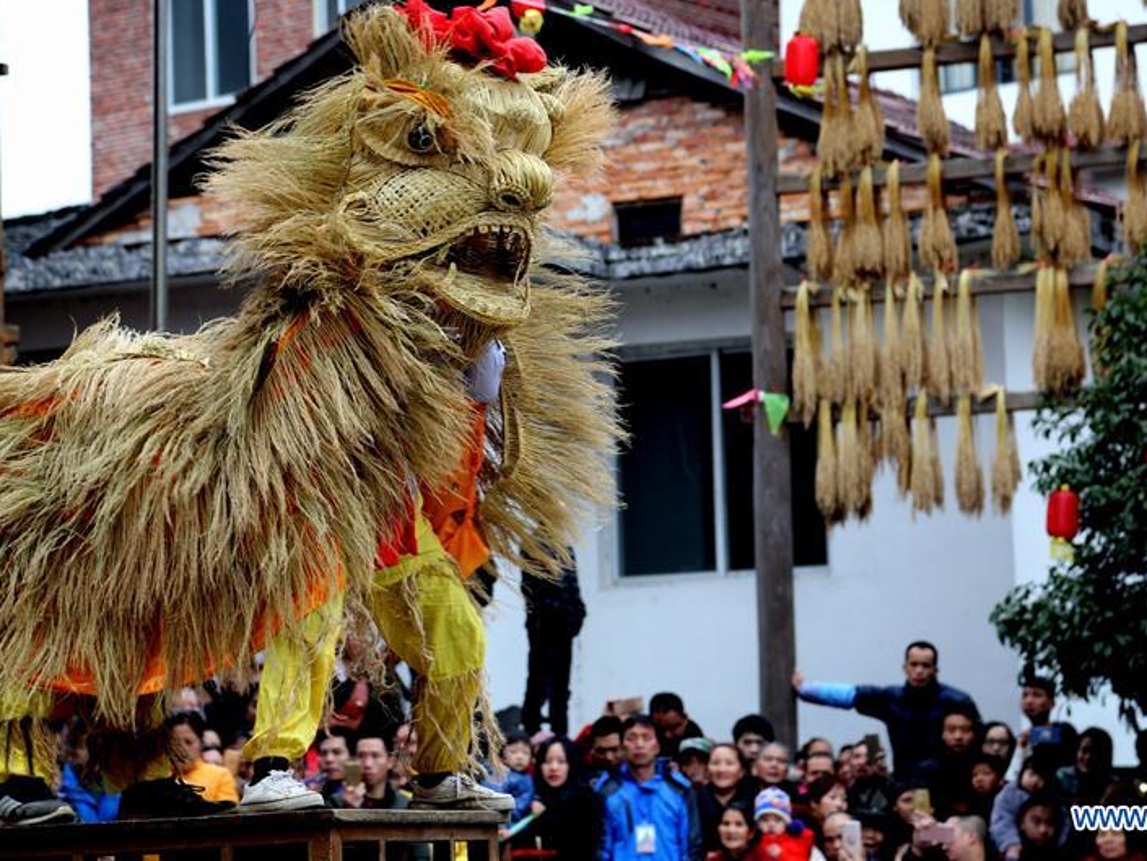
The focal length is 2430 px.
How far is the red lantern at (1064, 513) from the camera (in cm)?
1057.0
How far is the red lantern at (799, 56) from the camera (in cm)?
1201.6
